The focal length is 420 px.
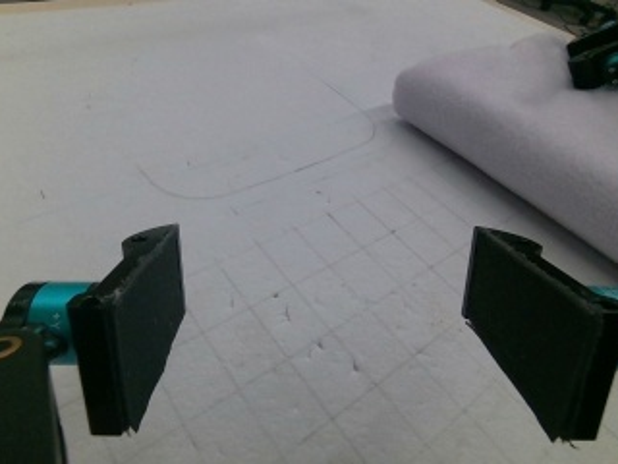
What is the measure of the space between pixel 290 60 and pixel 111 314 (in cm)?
27.3

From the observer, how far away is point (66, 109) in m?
0.22

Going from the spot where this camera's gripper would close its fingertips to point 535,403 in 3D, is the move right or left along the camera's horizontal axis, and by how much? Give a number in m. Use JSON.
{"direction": "right", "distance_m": 0.038}

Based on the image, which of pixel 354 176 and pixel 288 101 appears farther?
pixel 288 101

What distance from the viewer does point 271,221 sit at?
0.615 feet

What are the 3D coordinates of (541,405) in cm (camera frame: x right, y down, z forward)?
(4.1, 3.0, 7.5)

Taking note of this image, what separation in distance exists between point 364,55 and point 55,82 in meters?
0.22

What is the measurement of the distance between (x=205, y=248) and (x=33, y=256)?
0.06 m

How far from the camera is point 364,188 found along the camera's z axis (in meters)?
0.22

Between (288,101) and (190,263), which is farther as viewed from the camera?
(288,101)

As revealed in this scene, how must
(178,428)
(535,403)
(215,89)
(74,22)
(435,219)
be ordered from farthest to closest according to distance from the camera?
(74,22)
(215,89)
(435,219)
(178,428)
(535,403)

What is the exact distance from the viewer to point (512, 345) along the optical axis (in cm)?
8.4

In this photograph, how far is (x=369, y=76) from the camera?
1.012 ft

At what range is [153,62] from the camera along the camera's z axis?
26.6 cm

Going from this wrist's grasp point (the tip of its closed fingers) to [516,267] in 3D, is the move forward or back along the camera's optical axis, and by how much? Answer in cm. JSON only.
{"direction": "back", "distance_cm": 3.0}

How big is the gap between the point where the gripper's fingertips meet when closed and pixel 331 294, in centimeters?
5.5

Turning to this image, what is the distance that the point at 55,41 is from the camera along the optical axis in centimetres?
26.2

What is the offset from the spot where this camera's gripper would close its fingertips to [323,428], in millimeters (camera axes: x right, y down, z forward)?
(2, 53, 16)

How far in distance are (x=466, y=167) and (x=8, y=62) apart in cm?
27.6

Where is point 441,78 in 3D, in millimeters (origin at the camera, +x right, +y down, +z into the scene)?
(75, -88, 245)

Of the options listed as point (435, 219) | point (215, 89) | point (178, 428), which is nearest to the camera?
point (178, 428)

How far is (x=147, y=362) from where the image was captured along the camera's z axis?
7.9 centimetres

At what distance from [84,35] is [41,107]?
9.2cm

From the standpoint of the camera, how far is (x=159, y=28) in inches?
11.91

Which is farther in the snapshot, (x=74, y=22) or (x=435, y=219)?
(x=74, y=22)

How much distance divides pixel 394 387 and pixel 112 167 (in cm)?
15.5

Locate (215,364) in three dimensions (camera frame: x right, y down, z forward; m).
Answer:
(-0.031, 0.044, 0.137)
